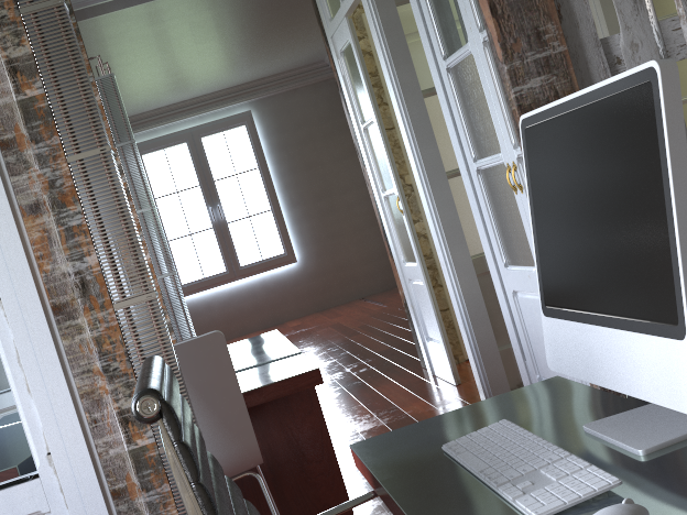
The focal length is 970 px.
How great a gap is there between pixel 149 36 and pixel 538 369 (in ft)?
17.2

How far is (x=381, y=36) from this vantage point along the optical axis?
16.0 ft

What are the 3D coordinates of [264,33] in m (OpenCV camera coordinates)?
(-0.76, -2.17, 9.44)

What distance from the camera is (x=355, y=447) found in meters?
1.78

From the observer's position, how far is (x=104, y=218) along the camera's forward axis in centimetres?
257

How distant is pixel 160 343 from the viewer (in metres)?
2.52

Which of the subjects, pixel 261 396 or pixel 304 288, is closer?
pixel 261 396

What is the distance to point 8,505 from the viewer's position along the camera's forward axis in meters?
2.51

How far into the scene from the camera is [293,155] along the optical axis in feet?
40.5

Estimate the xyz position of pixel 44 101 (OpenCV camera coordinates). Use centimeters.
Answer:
(-77, -40, 250)

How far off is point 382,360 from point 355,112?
2056mm

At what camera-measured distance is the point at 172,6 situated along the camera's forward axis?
7347mm

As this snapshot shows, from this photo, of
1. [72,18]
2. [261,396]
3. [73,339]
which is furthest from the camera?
[72,18]

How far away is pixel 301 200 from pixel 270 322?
1596 mm

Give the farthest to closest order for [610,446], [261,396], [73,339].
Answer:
[261,396], [73,339], [610,446]

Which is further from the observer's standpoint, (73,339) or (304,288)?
(304,288)

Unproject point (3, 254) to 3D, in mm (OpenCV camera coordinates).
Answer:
(-882, -7, 2497)

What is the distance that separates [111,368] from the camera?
2.53m

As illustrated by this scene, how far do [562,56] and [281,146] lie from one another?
32.2 ft

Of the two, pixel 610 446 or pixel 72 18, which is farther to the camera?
pixel 72 18

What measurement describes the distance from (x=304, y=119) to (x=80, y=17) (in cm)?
633

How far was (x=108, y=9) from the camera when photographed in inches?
242

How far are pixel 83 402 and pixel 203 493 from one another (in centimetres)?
148
